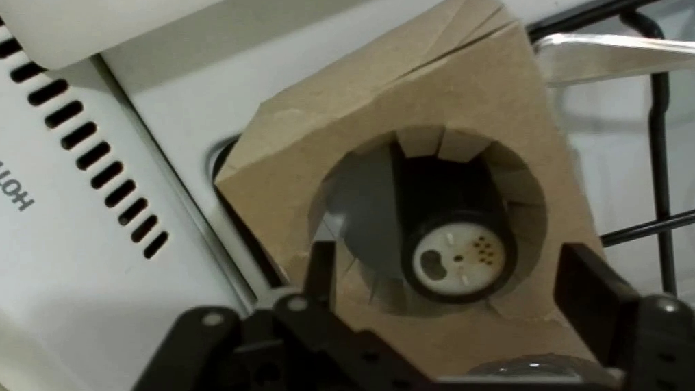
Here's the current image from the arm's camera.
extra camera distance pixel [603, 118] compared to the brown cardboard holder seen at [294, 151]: 3.6 inches.
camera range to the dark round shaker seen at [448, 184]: 6.2 inches.
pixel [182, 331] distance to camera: 4.2 inches.
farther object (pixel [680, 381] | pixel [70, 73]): Pixel [70, 73].
